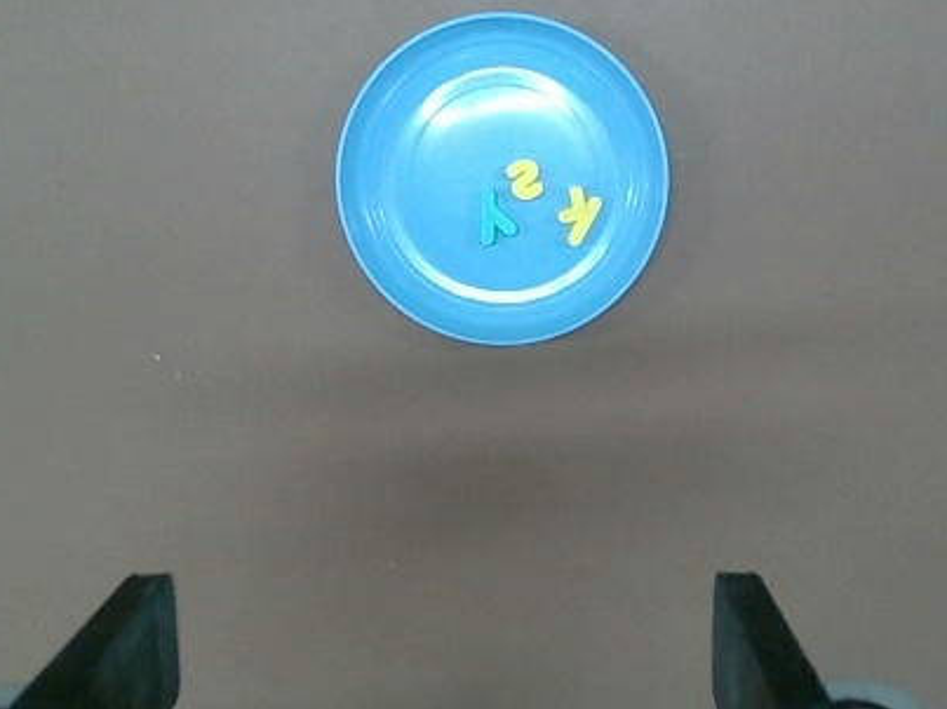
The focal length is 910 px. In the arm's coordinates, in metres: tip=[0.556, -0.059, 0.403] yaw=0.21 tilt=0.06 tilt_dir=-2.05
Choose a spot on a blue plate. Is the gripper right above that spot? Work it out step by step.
Blue plate: pixel (440, 275)
Going straight down, the gripper lands at: (514, 262)
Error right in the image ~ -0.047 m
Error up in the image ~ -0.007 m
Image right, in the arm's axes = (cos(yaw), sin(yaw)) = (cos(0.21), sin(0.21)) = (0.978, 0.208)
Image up, in the arm's axes = (-sin(yaw), cos(yaw)) = (-0.208, 0.978)
Move = error right * image right + error up * image up = -0.047 * (0.978, 0.208) + (-0.007) * (-0.208, 0.978) = (-0.045, -0.017) m
Target = tip + move = (0.556, -0.059) + (-0.045, -0.017) = (0.511, -0.076) m
Length of the move = sqrt((-0.045)**2 + (-0.017)**2) = 0.048 m
Lined up (within 0.02 m)? 0.048 >= 0.02, so no
